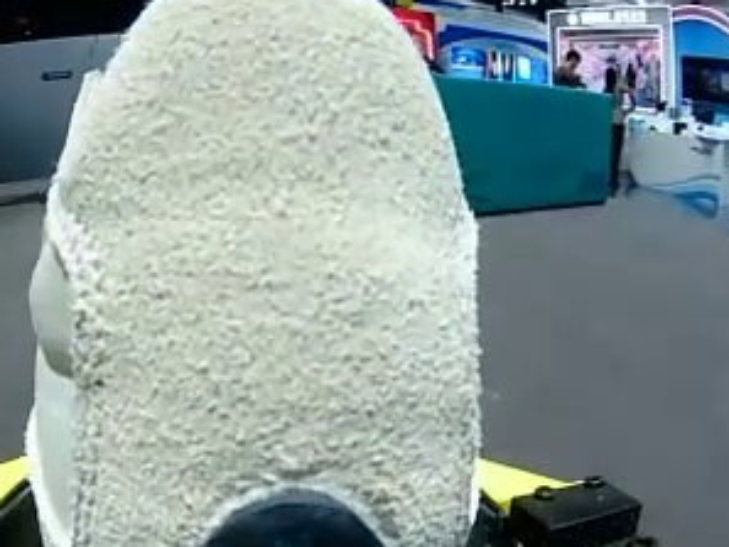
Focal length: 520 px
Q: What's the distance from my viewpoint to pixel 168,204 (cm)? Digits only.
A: 5.9
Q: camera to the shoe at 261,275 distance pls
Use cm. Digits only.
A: 6.0
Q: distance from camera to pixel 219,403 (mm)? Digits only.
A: 57
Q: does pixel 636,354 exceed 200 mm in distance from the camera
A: Yes
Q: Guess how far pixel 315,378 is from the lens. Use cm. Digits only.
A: 6.1
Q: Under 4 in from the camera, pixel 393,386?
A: Yes
